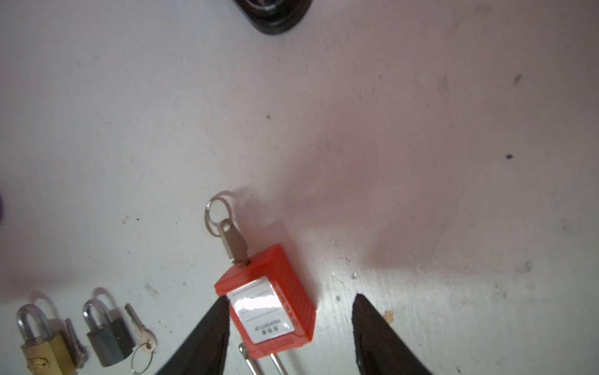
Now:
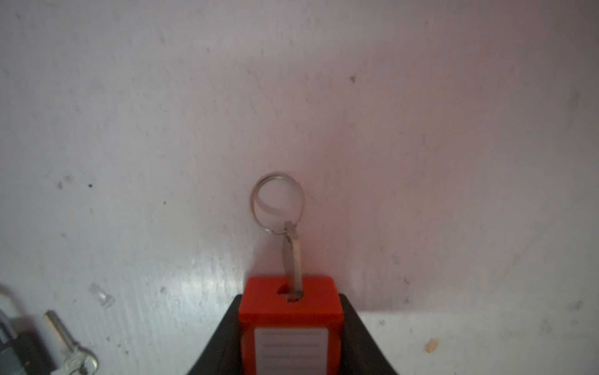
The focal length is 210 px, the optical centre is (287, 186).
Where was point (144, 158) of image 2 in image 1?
[161, 197]
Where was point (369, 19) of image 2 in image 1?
[269, 77]
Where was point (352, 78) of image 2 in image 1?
[267, 116]
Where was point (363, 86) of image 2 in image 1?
[276, 119]
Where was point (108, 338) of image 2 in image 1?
[159, 322]
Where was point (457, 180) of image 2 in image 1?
[364, 169]
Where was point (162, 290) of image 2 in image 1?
[184, 283]
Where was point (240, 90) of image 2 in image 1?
[204, 142]
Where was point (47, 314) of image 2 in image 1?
[126, 306]
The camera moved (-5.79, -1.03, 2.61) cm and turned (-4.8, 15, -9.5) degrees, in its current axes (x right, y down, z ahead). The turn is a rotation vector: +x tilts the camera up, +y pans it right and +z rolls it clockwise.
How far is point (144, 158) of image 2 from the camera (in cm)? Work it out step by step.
Same point in image 1: (161, 197)
Lens distortion: small
With the camera's turn undone = (161, 197) rotated by (4.8, -15, 9.5) degrees = (71, 149)
Disparity in x = 71 - 144 = -73 px
Pixels from centre = 71 - 287 = -216 px
Depth = (focal length * move right - pixels from centre * move ahead) / disparity = (210 * (-5.79) - (-216) * 2.61) / (-73) = (-1215.9 - (-563.76)) / (-73) = -652.14 / (-73) = 8.9 cm
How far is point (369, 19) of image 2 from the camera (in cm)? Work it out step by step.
Same point in image 1: (269, 77)
Lens distortion: small, but non-square pixels can throw off triangulation
Estimated depth ≈ 7.6 cm
